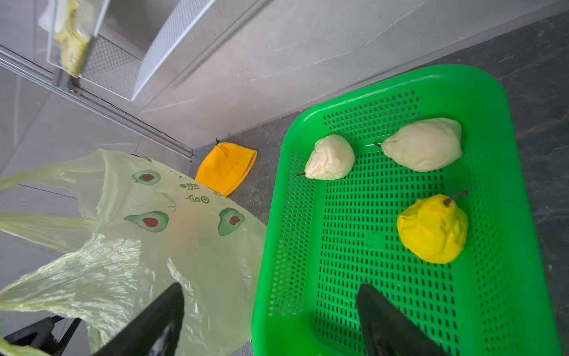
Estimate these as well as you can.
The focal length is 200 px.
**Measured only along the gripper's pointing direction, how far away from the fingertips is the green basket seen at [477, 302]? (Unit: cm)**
7.6 cm

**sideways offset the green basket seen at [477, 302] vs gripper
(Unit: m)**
right 0.218 m

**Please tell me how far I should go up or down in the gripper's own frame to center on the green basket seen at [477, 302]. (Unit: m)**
down 0.120 m

